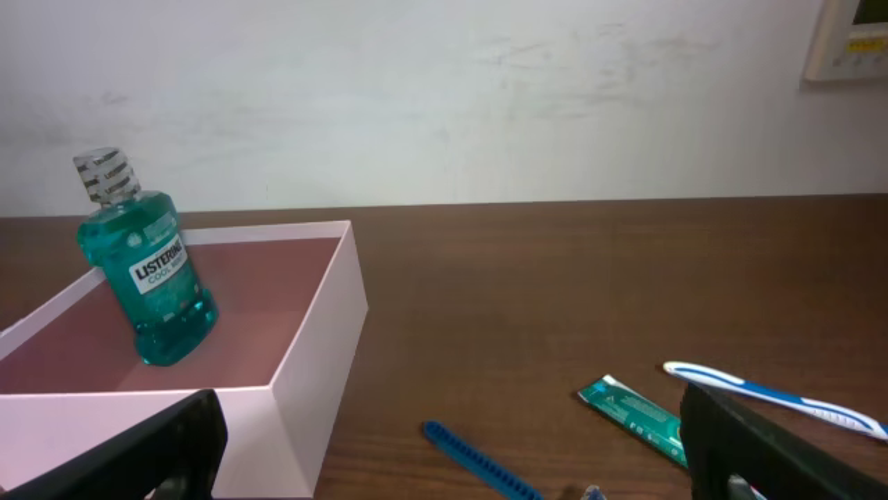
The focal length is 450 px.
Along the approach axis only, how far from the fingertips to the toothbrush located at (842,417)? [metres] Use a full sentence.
In the pointing direction, the distance still to close between the jaws and the toothbrush located at (842,417) is 0.137 m.

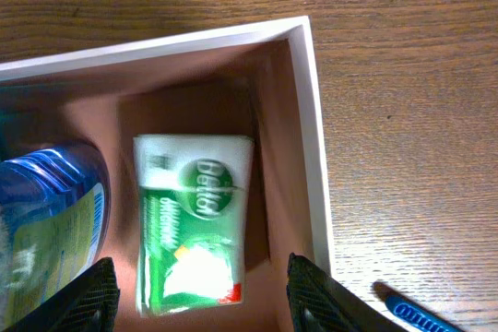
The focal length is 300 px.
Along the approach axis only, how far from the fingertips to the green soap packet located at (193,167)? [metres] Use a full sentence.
In the pointing direction, the distance still to close between the jaws and the green soap packet located at (193,167) is 0.058 m.

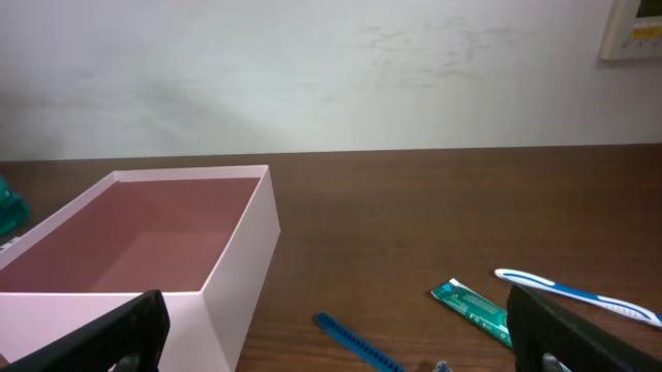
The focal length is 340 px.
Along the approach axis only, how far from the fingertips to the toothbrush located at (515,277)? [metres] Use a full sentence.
In the pointing direction, the distance still to close between the jaws and the toothbrush located at (515,277) is 0.183 m.

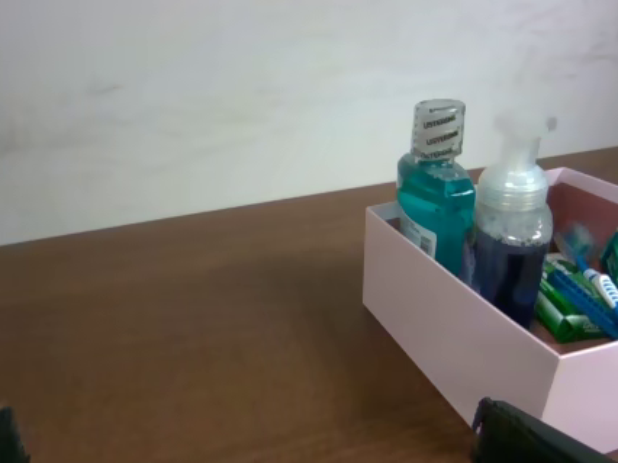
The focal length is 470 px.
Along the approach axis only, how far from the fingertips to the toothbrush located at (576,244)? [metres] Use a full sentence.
In the pointing direction, the distance still to close between the jaws and the toothbrush located at (576,244) is 0.292 m.

